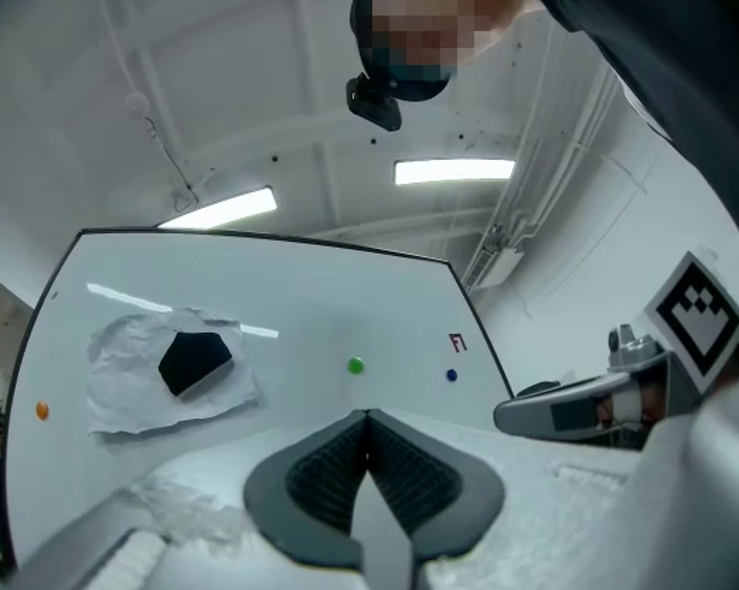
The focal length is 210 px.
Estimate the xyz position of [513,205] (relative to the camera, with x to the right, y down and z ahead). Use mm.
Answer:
(1940, -1204, 2484)

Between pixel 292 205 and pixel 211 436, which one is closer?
pixel 211 436

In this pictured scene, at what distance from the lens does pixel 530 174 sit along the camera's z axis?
2.160 metres

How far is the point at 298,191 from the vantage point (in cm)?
234.2

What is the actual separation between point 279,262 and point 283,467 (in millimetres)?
493

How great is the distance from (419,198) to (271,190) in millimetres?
1965

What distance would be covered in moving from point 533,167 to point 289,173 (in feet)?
9.682

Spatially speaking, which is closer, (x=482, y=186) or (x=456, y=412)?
(x=456, y=412)

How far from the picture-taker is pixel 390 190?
8.442 ft

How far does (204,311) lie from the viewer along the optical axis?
1.095ft

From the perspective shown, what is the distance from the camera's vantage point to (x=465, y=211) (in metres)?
2.872

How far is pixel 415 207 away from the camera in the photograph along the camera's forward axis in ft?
9.231

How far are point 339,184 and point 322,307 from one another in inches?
93.09

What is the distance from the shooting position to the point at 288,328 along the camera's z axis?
0.397 m

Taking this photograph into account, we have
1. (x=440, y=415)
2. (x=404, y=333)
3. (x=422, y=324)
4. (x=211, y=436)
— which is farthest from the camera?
(x=422, y=324)

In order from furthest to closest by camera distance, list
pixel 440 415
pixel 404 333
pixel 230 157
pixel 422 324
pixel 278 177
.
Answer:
pixel 278 177 → pixel 230 157 → pixel 422 324 → pixel 404 333 → pixel 440 415

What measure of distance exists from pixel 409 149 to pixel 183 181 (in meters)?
2.341

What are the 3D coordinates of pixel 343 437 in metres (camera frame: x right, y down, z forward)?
(-0.010, 0.059, 0.077)

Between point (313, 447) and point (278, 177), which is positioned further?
point (278, 177)

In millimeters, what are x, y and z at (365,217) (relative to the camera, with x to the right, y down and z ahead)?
(-43, -1068, 2830)

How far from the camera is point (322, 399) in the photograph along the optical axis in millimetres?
343

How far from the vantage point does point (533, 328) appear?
122.34 inches

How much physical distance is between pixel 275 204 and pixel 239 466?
1.834 meters
